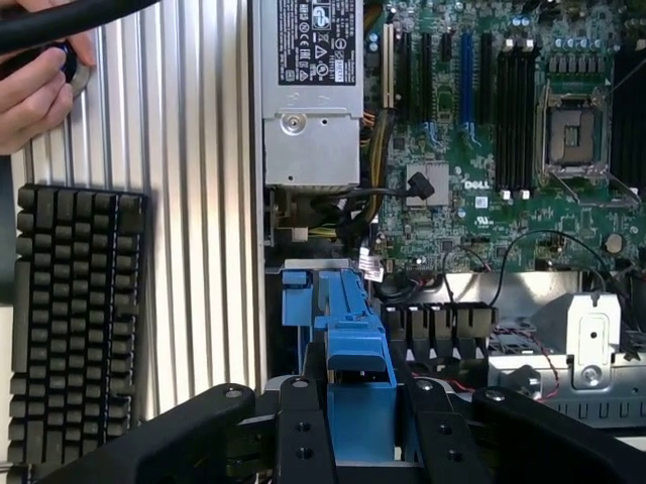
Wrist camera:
The spot at x=408, y=108 has a depth from the camera of 40.5 cm.
Seen from the camera, the black keyboard at x=76, y=323 lies at a depth of 39.8 cm.
In camera coordinates, the spot at x=401, y=135 has a depth of 41.1 cm.
In the real scene, the black keyboard at x=76, y=323 and the spot at x=401, y=135 are separated by 38.3 cm, point to point.
In this image, the depth of the spot at x=26, y=221 is roughly 39.2 cm.
Weighing the spot at x=623, y=397 against the spot at x=629, y=147 for camera distance, the nearer is the spot at x=623, y=397.
From the viewpoint of this photo, the spot at x=593, y=226 is 42.8 cm away.
